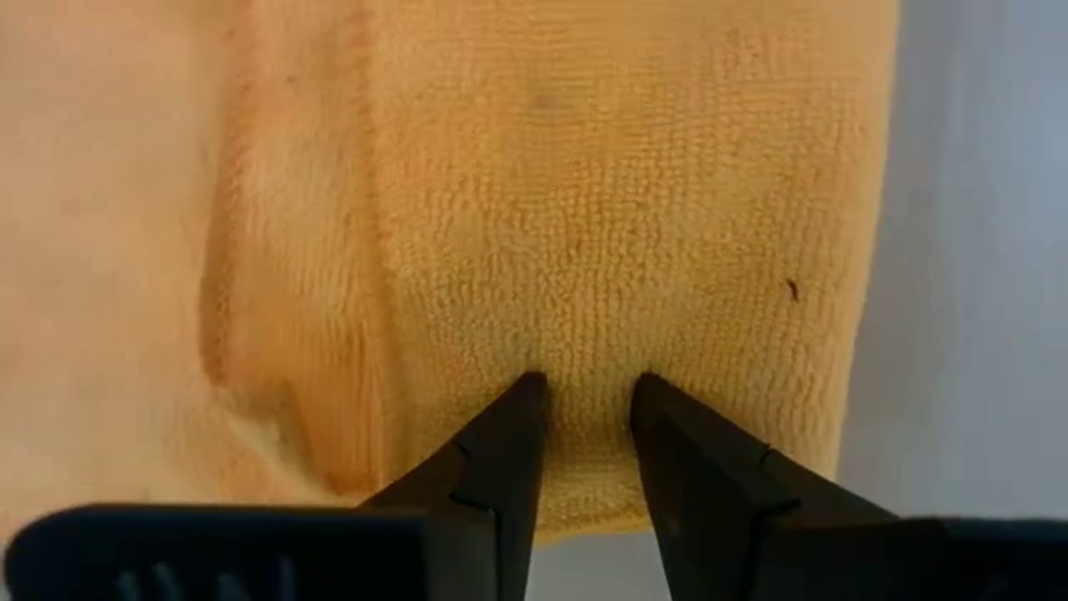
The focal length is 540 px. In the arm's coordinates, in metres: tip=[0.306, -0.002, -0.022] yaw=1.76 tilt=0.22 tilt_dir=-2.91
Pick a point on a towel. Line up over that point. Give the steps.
Towel: pixel (369, 202)
Spot straight below the gripper: (588, 400)
Error right in the image ≈ -0.040 m
Error up in the image ≈ 0.039 m
Image right, in the arm's axes = (cos(yaw), sin(yaw)) = (cos(1.76), sin(1.76)) = (-0.188, 0.982)
Image up, in the arm's axes = (-sin(yaw), cos(yaw)) = (-0.982, -0.188)
Move = error right * image right + error up * image up = -0.040 * (-0.188, 0.982) + 0.039 * (-0.982, -0.188) = (-0.031, -0.047) m
Goal = tip + move = (0.306, -0.002) + (-0.031, -0.047) = (0.275, -0.049) m
Length of the move = sqrt((-0.031)^2 + (-0.047)^2) = 0.056 m
Lined up to begin with (within 0.02 m)? 0.056 >= 0.02, so no
